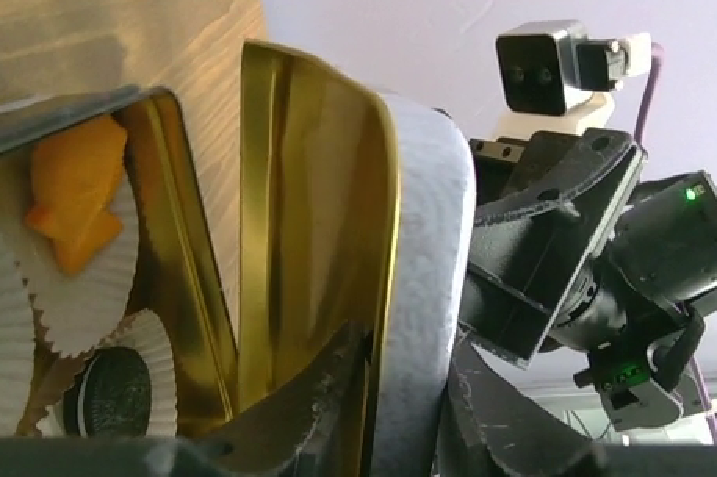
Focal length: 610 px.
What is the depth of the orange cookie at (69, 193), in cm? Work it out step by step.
True size ≈ 2.7 cm
Edge pixels: (32, 191), (113, 196)
Apparent size = sqrt((113 - 32)^2 + (196 - 191)^2) = 81 px
Depth = focal length * true size / apparent size = 610 * 2.7 / 81 = 20.3 cm
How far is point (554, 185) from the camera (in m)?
0.233
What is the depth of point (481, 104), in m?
0.627
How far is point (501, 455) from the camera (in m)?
0.070
